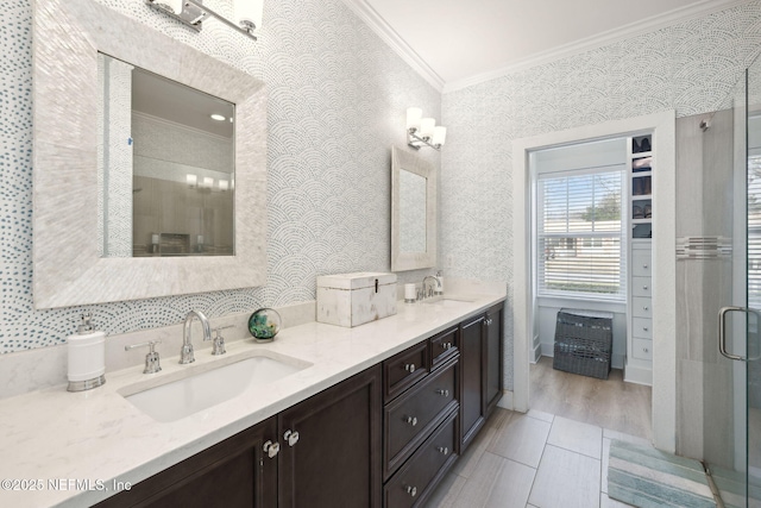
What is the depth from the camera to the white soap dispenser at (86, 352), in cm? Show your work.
Edge pixels: (85, 313), (85, 390)
Physical size across the view: about 21.6 cm
Size in pixels = 390 - 313 = 77 px
Focal length: about 330 px
Distance = focal length * physical size / size in pixels = 330 * 21.6 / 77 = 92.6 cm
